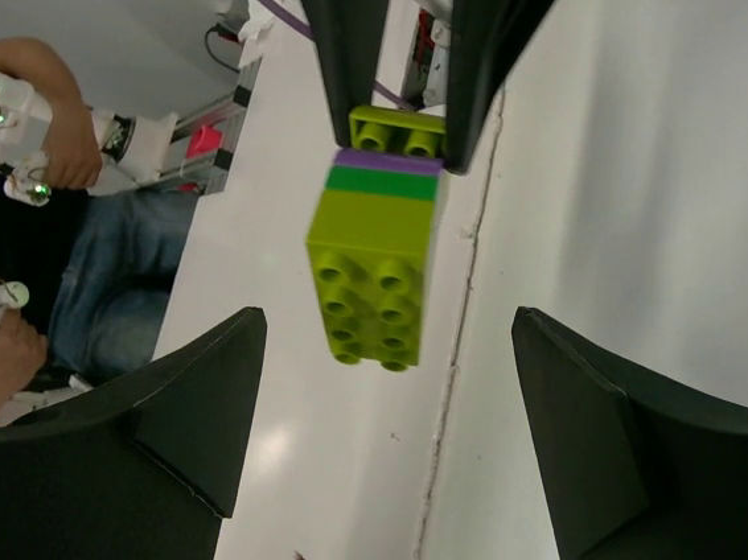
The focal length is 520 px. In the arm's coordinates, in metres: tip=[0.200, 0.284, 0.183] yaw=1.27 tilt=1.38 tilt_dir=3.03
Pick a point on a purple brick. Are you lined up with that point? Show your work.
Purple brick: at (350, 157)
Where the gripper would land if lowered vertically: (386, 324)
Gap right in the image: about 0.006 m, after correcting for the viewing angle (in raw pixels, the point is left of the landing spot)
Gap up in the image: about 0.045 m
Image right, in the arm's axes = (cos(yaw), sin(yaw)) = (cos(1.27), sin(1.27)) = (0.296, 0.955)
Image up, in the arm's axes = (-sin(yaw), cos(yaw)) = (-0.955, 0.296)
Move = gap right * image right + gap up * image up = 0.006 * (0.296, 0.955) + 0.045 * (-0.955, 0.296) = (-0.041, 0.019) m
Target = tip + move = (0.200, 0.284) + (-0.041, 0.019) = (0.159, 0.303) m
Length of the move = sqrt((-0.041)^2 + 0.019^2) = 0.045 m
Lined up (within 0.02 m)? 0.045 >= 0.02, so no
